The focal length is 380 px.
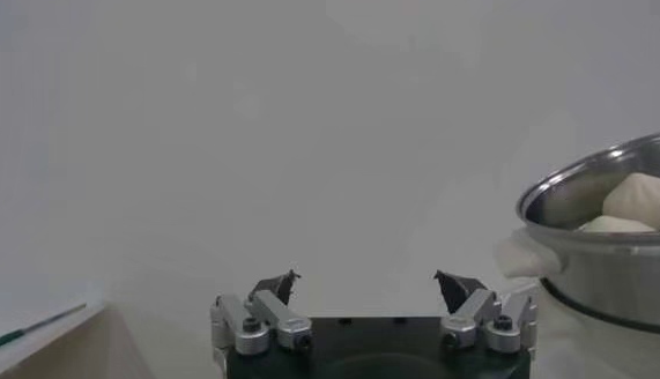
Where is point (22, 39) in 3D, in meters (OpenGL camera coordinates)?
(-0.499, 0.243, -0.640)

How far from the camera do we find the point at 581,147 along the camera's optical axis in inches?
24.47

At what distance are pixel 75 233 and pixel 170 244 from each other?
6.64 inches

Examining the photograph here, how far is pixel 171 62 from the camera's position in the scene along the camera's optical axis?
0.634m

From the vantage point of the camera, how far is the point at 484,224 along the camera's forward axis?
0.651 m

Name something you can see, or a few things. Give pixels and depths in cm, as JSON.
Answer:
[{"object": "baozi", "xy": [645, 200], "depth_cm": 37.2}]

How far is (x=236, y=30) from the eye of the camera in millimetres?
623

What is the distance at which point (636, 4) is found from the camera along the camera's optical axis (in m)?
0.589

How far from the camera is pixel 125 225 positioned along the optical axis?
0.677 m

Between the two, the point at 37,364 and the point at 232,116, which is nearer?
the point at 232,116

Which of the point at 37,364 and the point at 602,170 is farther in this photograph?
the point at 37,364

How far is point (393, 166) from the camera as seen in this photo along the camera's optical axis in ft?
2.105

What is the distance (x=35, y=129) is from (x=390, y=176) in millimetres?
604

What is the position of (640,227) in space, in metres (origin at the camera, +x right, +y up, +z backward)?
(0.279, -0.034, -0.327)

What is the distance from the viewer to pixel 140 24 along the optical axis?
628 mm

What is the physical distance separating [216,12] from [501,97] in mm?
481

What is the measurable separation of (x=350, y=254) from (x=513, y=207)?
0.294m

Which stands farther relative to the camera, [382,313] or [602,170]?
[382,313]
